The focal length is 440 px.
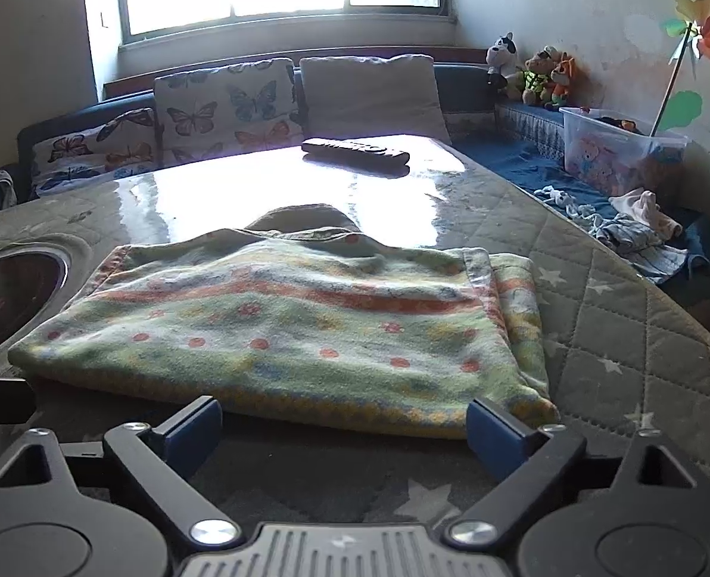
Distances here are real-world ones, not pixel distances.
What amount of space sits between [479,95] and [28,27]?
2253 millimetres

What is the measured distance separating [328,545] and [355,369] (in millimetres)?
156

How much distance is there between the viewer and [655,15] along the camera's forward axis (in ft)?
3.540

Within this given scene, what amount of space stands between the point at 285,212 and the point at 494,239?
0.181m

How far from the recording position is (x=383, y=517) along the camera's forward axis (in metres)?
0.162

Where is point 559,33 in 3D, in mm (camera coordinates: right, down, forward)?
(945, -1169, 1629)

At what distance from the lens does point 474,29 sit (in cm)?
230.6

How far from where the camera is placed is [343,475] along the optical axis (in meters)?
0.180

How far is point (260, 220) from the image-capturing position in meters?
0.370

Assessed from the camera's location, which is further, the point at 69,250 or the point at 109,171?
the point at 109,171

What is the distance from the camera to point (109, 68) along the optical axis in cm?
190.5

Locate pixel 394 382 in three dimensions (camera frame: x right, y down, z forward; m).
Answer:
(0.019, 0.044, 0.206)

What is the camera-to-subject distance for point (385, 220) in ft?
1.336

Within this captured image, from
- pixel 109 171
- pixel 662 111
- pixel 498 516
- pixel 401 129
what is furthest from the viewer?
pixel 401 129

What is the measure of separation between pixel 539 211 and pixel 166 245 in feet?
1.157

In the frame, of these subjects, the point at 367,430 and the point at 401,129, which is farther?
the point at 401,129

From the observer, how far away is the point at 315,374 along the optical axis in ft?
0.679

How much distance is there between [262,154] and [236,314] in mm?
463

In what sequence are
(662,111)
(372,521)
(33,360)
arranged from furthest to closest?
(662,111) > (33,360) > (372,521)

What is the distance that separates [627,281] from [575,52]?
180.2 cm

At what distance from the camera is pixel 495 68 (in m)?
1.975

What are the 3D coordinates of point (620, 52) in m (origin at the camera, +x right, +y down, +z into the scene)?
(1.043, -0.923, 1.321)

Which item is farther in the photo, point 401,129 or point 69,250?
point 401,129
